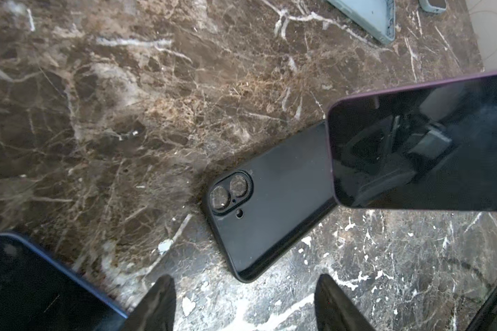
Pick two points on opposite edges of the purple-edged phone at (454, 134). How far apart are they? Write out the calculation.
Real size: about 6.7 cm
Edge pixels: (454, 79), (454, 209)
Apparent size = 209 - 79 = 130 px
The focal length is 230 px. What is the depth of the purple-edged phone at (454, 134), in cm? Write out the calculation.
Depth = focal length * real size / apparent size = 230 * 6.7 / 130 = 11.9 cm
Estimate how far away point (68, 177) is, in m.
0.131
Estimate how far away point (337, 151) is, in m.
0.148
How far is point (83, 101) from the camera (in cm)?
14.0
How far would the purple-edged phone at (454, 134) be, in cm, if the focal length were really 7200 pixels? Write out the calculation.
Depth = focal length * real size / apparent size = 7200 * 6.7 / 130 = 371.1 cm
